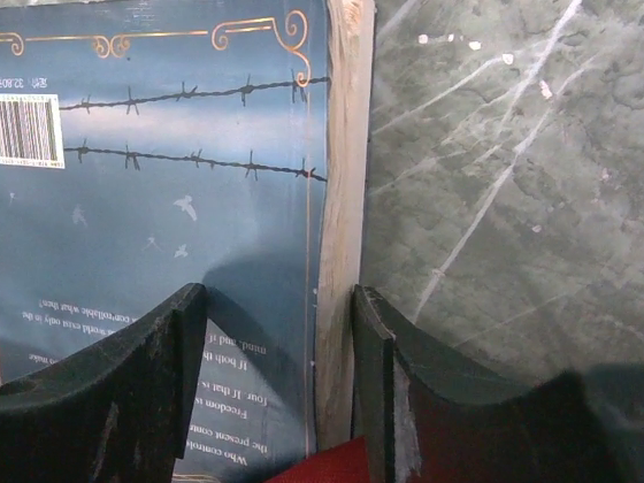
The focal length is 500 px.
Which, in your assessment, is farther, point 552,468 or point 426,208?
point 426,208

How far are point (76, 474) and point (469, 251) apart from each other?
112 millimetres

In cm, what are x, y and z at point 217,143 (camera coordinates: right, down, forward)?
(-2.8, -2.6, 13.3)

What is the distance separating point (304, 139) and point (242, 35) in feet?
0.102

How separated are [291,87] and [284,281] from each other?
0.050m

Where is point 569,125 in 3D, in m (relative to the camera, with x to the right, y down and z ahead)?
(0.062, -0.029, 0.127)

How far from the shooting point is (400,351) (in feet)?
0.297

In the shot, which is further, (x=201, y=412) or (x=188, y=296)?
(x=201, y=412)

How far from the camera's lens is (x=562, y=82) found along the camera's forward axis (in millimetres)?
125

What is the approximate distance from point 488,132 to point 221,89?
71mm

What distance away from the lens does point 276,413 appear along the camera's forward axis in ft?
0.484

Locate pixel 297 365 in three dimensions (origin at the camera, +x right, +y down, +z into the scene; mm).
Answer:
(-7, 35, 140)

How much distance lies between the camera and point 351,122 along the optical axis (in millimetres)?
131

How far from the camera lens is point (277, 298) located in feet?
0.451

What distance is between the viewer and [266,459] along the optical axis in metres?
0.153

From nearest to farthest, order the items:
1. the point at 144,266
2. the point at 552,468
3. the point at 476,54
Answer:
the point at 552,468, the point at 476,54, the point at 144,266

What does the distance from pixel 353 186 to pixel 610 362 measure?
84mm

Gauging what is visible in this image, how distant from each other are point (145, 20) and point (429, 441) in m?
0.125

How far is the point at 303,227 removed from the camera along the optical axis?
0.130 m

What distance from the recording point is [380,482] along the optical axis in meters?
0.098

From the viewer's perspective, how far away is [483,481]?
5.4 cm

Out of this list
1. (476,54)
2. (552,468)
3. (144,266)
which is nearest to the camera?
(552,468)
